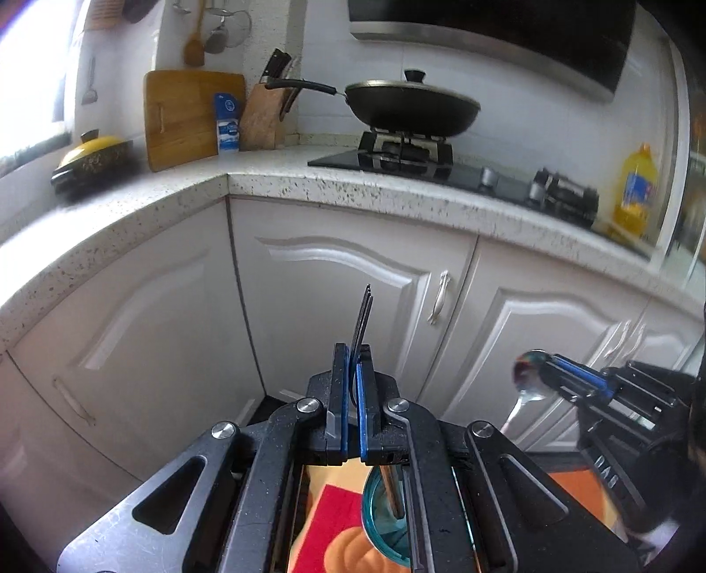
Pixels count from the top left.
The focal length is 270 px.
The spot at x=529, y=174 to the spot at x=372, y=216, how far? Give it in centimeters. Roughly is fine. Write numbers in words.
seventy-one centimetres
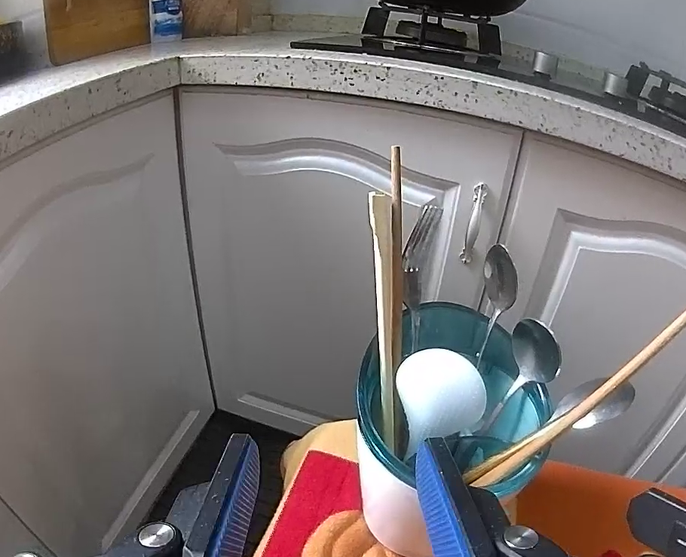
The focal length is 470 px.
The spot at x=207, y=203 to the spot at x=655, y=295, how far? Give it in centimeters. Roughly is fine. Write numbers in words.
sixty-four centimetres
